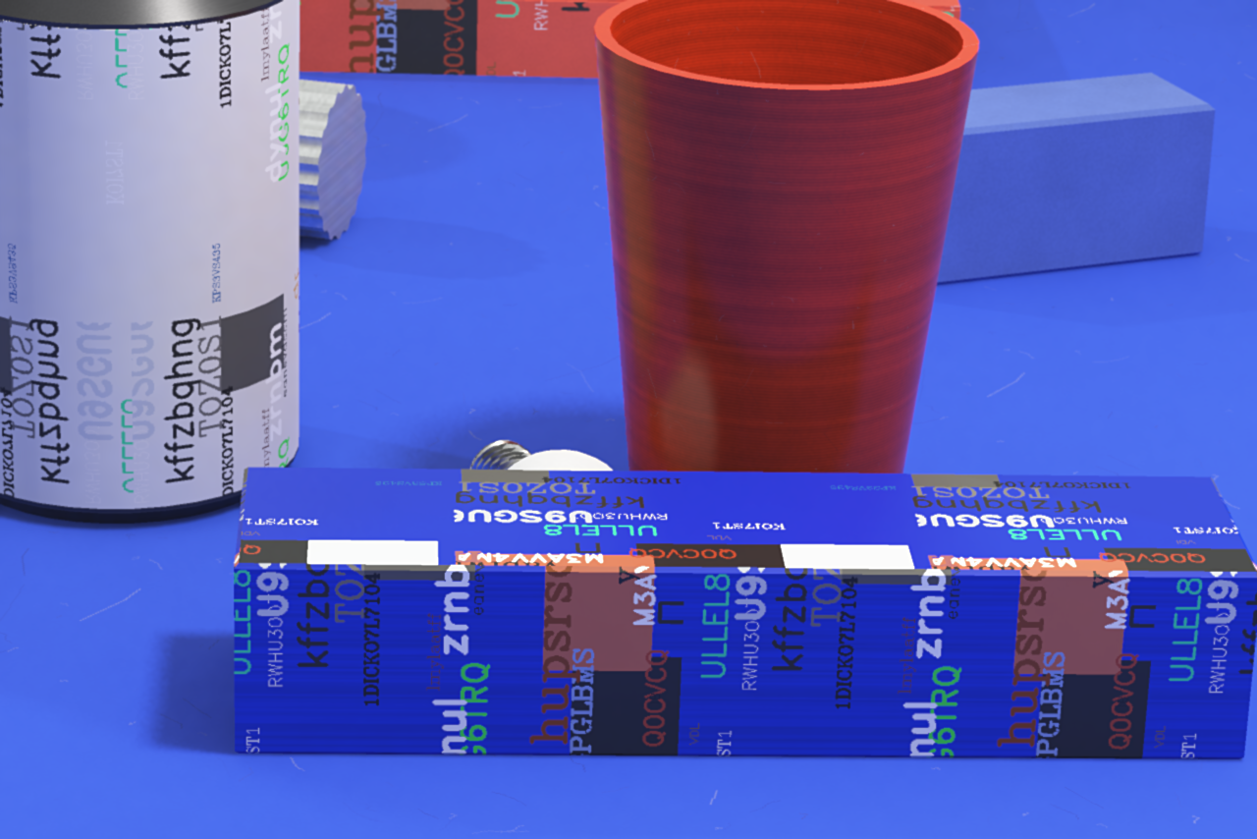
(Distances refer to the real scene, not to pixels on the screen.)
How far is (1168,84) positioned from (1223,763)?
303 mm

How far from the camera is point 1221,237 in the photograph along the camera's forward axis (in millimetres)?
988

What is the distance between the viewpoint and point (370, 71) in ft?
3.603

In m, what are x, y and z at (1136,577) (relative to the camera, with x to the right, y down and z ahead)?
(0.090, 0.028, 0.696)

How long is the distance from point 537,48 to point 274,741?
43.1 centimetres

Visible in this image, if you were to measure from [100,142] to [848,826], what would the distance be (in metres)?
0.204

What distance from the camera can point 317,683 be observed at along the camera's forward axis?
69.6 cm

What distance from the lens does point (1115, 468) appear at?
84.1 centimetres

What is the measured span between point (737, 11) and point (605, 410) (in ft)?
0.364

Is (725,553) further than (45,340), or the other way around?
(45,340)

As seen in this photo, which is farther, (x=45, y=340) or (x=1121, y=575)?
(x=45, y=340)

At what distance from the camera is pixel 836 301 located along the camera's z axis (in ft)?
2.451

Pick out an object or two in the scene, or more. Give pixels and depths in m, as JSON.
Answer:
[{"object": "box", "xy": [739, 614], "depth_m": 0.695}]

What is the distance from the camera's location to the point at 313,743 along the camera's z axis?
2.296 ft

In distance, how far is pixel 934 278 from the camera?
767 mm

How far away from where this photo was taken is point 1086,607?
2.290 ft

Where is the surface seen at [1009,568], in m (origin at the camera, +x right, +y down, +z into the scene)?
(0.068, 0.026, 0.696)

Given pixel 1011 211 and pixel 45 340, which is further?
pixel 1011 211
